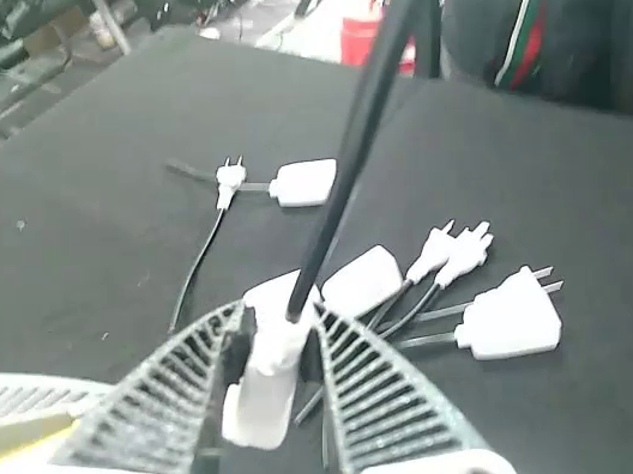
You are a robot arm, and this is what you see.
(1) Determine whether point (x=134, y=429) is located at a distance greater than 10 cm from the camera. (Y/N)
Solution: N
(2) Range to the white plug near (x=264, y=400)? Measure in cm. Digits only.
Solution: 12.0
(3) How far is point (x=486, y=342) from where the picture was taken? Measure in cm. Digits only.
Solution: 32.2
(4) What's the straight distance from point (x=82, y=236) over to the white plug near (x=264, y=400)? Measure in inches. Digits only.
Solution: 15.3
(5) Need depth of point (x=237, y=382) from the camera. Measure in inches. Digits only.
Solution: 4.6
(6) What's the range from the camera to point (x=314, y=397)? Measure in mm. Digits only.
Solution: 324
